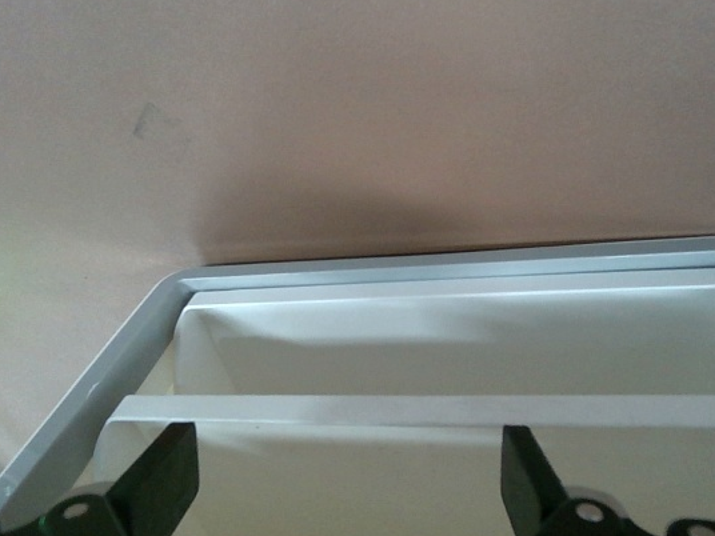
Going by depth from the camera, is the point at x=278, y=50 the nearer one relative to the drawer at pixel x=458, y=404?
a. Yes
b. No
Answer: b. No
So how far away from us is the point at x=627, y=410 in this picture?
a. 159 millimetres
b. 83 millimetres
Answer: a. 159 millimetres
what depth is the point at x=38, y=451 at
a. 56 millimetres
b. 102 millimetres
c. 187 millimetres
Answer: c. 187 millimetres
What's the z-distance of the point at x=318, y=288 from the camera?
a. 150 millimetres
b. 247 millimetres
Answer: b. 247 millimetres
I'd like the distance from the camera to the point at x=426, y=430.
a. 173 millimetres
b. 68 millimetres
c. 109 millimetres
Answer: a. 173 millimetres
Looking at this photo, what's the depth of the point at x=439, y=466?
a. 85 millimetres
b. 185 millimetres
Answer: b. 185 millimetres
